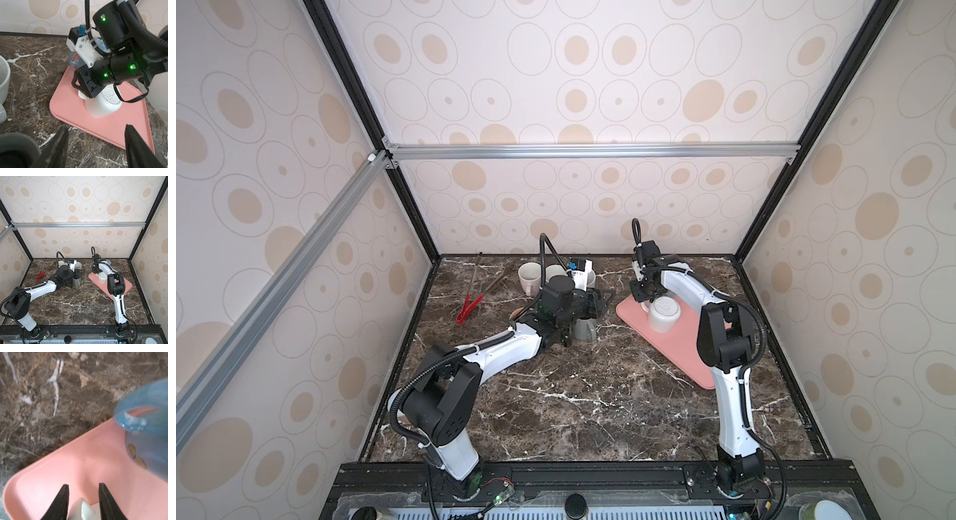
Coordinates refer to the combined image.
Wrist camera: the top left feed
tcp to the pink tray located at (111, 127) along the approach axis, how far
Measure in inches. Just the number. 7.0
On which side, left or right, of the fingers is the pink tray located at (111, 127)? right
